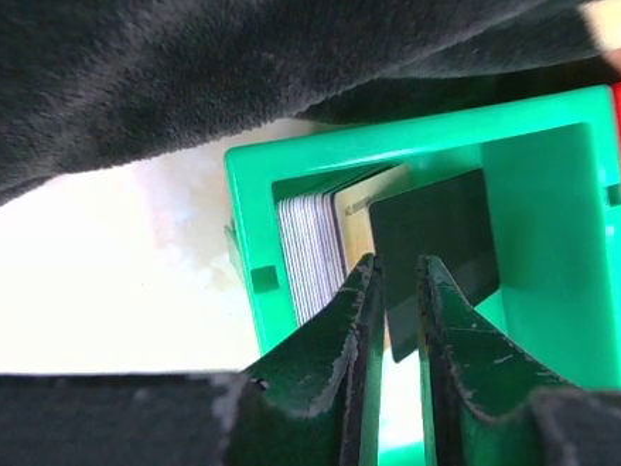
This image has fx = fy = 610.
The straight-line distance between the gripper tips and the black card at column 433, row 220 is 0.08 m.
